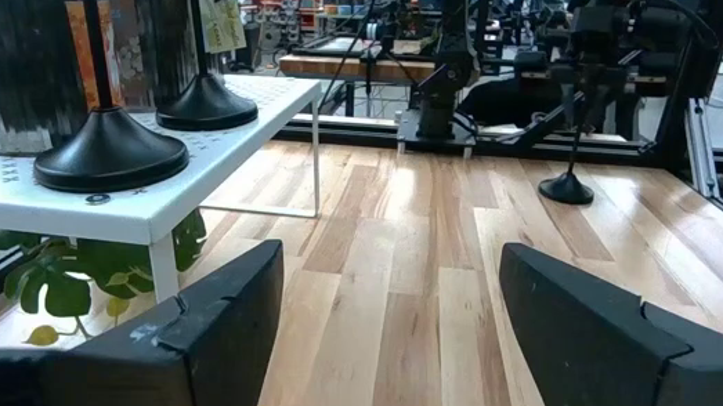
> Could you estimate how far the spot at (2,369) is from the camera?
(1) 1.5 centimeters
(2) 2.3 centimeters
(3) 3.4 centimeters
(3)
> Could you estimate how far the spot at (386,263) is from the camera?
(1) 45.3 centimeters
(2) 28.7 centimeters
(1)
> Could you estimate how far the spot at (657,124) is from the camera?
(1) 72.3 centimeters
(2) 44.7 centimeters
(1)
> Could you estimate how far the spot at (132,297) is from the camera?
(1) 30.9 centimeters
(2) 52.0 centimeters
(1)
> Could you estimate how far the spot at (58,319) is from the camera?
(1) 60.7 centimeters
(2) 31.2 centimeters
(2)
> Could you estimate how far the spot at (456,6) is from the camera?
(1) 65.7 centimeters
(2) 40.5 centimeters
(1)
